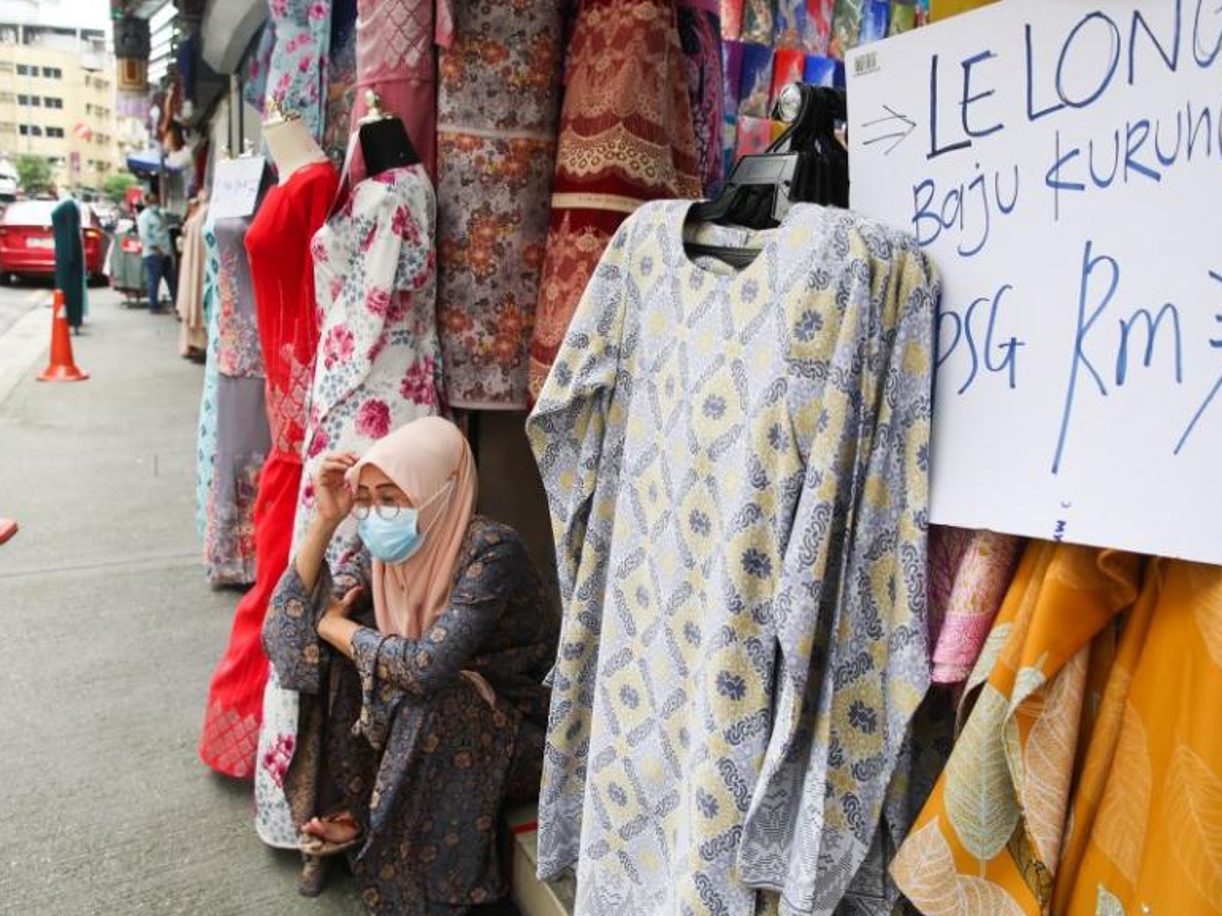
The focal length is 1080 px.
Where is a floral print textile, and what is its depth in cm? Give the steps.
Pixel: (373, 327)
Endpoints: (332, 564), (398, 168)
Size in pixels = √((398 − 332)² + (564 − 168)²) = 401 px
True size ≈ 74.9 cm
Distance from the camera = focal length × true size / size in pixels = 1080 × 74.9 / 401 = 201.7 cm
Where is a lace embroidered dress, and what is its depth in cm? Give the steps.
Pixel: (290, 423)
Endpoints: (267, 842), (295, 171)
Size in pixels = √((295 − 267)² + (842 − 171)²) = 672 px
True size ≈ 146.9 cm
Distance from the camera = focal length × true size / size in pixels = 1080 × 146.9 / 672 = 236.1 cm
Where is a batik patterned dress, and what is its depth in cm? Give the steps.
Pixel: (233, 414)
Endpoints: (233, 582), (236, 217)
Size in pixels = √((236 − 233)² + (582 − 217)²) = 365 px
True size ≈ 106.2 cm
Distance from the camera = focal length × true size / size in pixels = 1080 × 106.2 / 365 = 314.2 cm
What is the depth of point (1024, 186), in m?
1.108
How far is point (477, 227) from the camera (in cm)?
202.2
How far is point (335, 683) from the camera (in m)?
2.093
